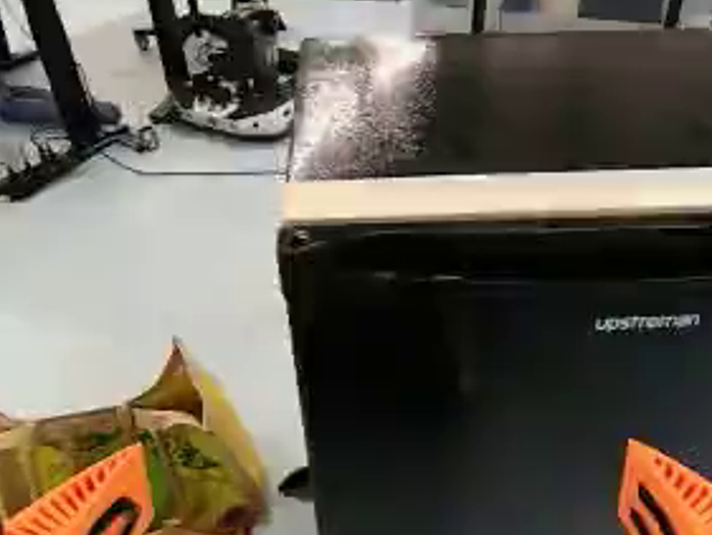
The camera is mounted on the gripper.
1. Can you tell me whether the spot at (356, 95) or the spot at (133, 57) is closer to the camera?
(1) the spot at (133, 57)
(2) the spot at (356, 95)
2
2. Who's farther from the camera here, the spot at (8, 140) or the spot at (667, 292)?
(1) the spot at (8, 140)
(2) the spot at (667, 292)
1
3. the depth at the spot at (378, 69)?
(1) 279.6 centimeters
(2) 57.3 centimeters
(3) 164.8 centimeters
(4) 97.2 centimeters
2
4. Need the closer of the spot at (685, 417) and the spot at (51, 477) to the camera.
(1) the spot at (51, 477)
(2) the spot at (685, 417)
2
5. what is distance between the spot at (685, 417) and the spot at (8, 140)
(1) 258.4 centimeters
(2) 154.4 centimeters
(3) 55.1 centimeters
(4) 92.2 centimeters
1
